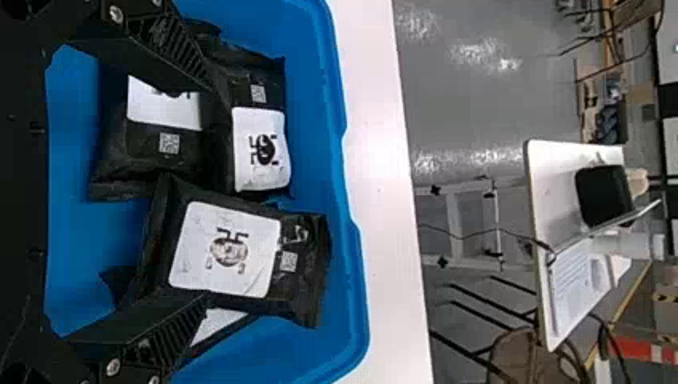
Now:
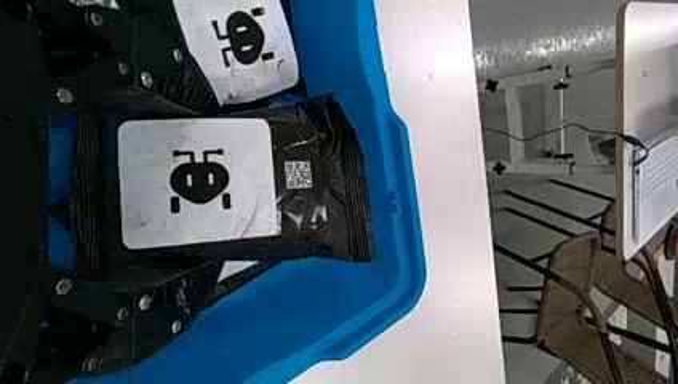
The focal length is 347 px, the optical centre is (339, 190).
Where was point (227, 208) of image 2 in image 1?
[240, 273]
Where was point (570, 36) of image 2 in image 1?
[500, 151]
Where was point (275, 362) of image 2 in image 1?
out of view
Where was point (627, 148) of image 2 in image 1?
[540, 251]
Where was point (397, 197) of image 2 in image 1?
[351, 279]
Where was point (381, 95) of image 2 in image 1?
[343, 207]
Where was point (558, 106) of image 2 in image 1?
[493, 210]
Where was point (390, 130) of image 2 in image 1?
[349, 235]
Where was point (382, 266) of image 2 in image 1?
[337, 333]
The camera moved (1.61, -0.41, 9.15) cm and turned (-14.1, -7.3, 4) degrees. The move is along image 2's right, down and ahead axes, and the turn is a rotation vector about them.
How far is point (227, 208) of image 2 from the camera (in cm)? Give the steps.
Same point in image 1: (240, 273)
Lens distortion: small
Corrected for the turn = (240, 273) rotated by (14.1, 7.3, -4) degrees = (291, 190)
Shift in x = 291 - 227 = 64 px
Pixels from centre = 291 - 339 = -48 px
Depth = (focal length · move right - pixels from centre · move ahead) / shift = (347 · 1.61 - (-48) · 9.15) / 64 = (558.67 - (-439.2)) / 64 = 997.87 / 64 = 15.6 cm
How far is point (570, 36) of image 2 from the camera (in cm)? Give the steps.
Same point in image 1: (500, 151)
Lens distortion: small
Corrected for the turn = (500, 151) rotated by (14.1, 7.3, -4) degrees = (564, 39)
Shift in x = 564 - 570 = -6 px, too small to triangulate
Depth by eye ≈ 205.4 cm
